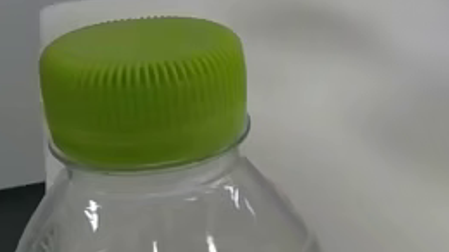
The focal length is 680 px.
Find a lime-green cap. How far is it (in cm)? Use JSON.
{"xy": [149, 92], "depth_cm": 9.1}
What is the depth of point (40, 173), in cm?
200.1
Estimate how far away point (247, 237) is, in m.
0.105
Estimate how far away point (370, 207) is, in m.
0.451
